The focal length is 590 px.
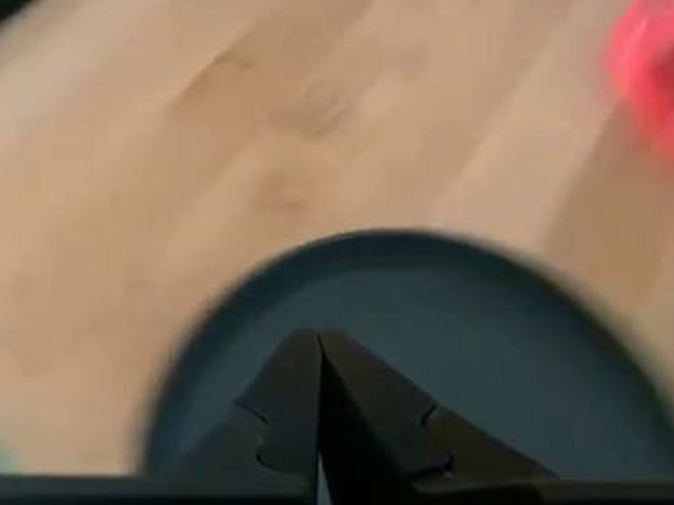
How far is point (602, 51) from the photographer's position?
0.34 metres

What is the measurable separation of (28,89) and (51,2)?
0.213ft

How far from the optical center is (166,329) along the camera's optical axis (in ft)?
0.78

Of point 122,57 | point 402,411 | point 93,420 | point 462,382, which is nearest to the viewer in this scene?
point 402,411

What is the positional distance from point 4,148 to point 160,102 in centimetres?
8.0

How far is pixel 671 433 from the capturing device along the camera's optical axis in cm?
23.5

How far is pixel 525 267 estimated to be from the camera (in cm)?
25.9

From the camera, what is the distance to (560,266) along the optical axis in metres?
0.27

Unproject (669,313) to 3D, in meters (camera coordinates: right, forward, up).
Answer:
(0.139, 0.267, -0.026)

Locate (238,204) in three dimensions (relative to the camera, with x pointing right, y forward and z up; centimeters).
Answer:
(-4.6, 27.0, 2.2)

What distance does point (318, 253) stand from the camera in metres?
0.25

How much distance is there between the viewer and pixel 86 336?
233 mm

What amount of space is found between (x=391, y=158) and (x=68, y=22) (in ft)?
0.64

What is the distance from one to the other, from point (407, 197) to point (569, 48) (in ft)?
0.45

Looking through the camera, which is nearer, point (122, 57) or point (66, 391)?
point (66, 391)

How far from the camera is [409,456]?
6.2 cm

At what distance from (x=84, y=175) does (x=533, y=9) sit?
10.31 inches

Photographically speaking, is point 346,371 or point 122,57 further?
point 122,57

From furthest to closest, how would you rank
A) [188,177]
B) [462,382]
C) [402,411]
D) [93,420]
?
[188,177]
[462,382]
[93,420]
[402,411]

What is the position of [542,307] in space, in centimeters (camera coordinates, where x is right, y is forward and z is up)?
(8.3, 25.3, -2.3)

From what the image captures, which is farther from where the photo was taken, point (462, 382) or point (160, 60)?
point (160, 60)

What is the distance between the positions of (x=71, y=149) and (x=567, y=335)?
9.36 inches

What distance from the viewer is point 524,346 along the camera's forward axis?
0.814 feet
